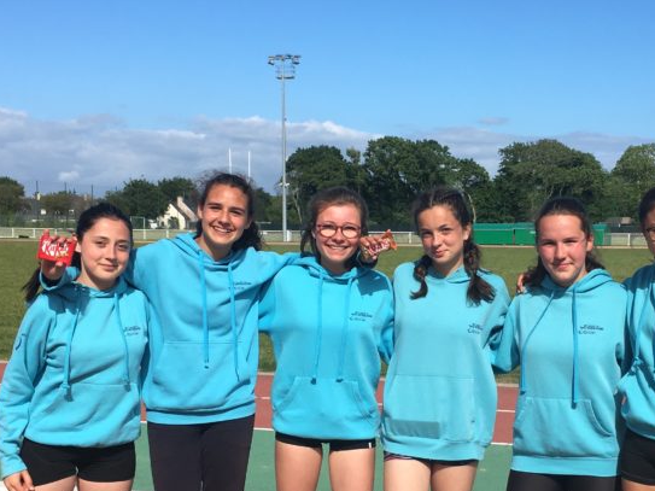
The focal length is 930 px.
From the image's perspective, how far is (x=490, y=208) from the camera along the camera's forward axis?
72625 millimetres

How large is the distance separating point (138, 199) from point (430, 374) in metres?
77.7

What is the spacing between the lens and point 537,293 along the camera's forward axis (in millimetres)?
3430

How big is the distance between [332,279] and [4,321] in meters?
14.1

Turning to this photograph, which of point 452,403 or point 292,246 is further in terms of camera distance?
point 292,246

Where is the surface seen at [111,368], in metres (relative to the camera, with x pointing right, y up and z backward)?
(-0.79, -0.45, -3.48)

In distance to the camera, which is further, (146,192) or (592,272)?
(146,192)

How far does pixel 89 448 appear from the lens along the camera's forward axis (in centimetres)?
345

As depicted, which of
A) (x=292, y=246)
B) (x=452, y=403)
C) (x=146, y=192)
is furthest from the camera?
(x=146, y=192)

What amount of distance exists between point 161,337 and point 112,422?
384mm

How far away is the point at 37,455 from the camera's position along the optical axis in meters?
3.42

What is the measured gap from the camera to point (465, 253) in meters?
3.49

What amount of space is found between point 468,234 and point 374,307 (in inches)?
18.0

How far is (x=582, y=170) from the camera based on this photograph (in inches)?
2907

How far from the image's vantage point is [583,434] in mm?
3264

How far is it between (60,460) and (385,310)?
131cm

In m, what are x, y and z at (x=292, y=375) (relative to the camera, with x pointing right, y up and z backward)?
(-0.13, -0.50, -3.57)

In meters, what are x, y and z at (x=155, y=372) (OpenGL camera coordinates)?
(-0.66, -0.49, -3.62)

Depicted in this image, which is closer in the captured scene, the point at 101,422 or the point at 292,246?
the point at 101,422

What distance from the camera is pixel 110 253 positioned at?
3.49m

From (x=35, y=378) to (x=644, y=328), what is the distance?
2186mm

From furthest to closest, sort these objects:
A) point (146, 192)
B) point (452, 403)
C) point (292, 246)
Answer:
point (146, 192) > point (292, 246) > point (452, 403)

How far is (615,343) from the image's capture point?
3.29m
